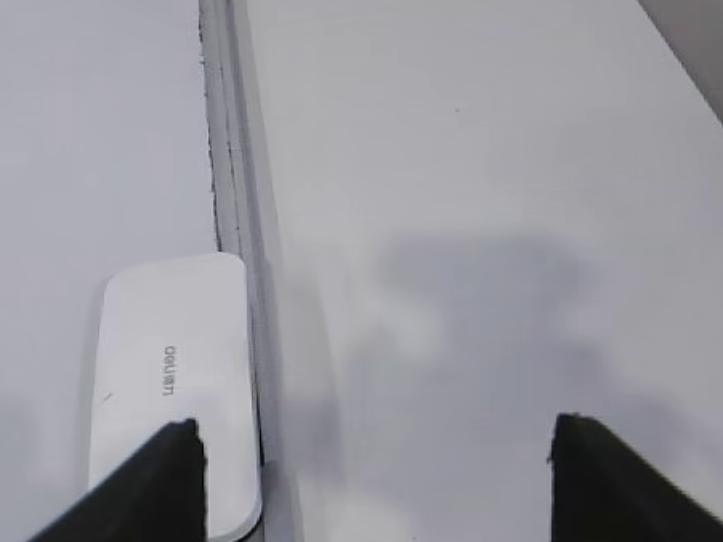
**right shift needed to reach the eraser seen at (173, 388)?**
No

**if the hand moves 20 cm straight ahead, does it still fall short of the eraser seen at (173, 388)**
No

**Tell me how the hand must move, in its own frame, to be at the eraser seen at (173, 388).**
Left: 7.5 cm, then down: 8.3 cm, then forward: 16.6 cm

